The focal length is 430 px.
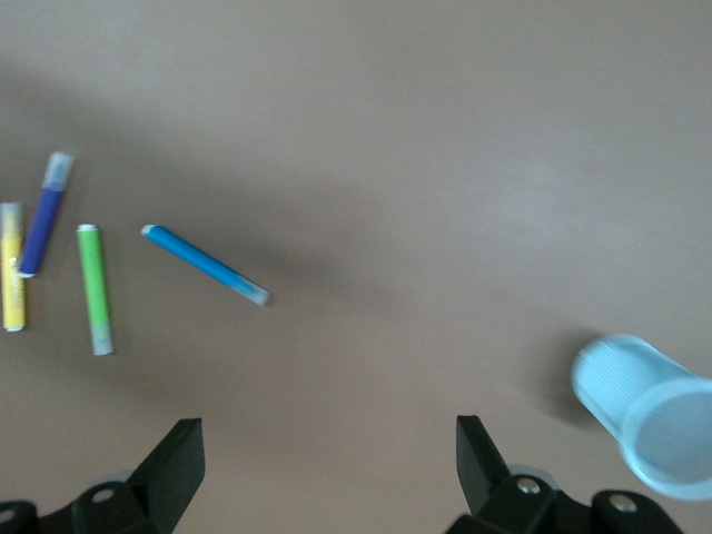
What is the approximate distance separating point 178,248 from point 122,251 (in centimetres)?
6.3

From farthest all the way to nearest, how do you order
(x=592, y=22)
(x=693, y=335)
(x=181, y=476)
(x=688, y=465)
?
(x=693, y=335)
(x=592, y=22)
(x=688, y=465)
(x=181, y=476)

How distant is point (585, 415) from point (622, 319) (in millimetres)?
97

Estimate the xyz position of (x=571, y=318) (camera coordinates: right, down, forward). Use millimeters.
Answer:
(192, 45, 387)

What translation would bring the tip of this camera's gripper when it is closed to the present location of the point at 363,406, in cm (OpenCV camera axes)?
(1.5, 7.6, 25.8)

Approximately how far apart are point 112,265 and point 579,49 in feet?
1.52

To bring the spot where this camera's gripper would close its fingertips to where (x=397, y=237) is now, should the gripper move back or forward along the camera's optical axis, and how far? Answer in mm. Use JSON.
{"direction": "forward", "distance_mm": 227}

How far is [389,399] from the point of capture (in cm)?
41.8

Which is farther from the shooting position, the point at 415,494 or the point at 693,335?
the point at 415,494

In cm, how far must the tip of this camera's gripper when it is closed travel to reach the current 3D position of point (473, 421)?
5.5

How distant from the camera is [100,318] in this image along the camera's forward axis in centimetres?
41.7

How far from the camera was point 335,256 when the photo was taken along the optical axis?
39.9 cm

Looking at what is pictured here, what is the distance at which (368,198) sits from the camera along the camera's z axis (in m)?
0.39

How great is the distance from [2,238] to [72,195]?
0.08 meters

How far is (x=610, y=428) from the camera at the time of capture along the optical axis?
334mm

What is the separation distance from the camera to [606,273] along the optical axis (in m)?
0.38

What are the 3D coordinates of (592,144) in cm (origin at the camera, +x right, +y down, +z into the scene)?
(19.8, -10.5, 36.1)

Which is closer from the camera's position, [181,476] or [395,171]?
[181,476]

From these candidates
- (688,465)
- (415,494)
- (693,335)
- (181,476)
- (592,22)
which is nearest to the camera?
(181,476)

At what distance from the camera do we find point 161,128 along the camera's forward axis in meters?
0.39

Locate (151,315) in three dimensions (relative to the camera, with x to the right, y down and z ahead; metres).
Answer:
(-0.206, 0.046, 0.427)

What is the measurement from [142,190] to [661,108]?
46.0 centimetres

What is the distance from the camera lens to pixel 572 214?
1.221ft

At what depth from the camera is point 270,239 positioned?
0.40 meters

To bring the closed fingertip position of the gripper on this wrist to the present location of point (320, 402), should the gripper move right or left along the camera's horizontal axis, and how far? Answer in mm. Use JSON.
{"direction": "left", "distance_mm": 27}

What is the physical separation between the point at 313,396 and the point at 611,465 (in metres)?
0.29

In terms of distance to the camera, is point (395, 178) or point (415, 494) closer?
point (395, 178)
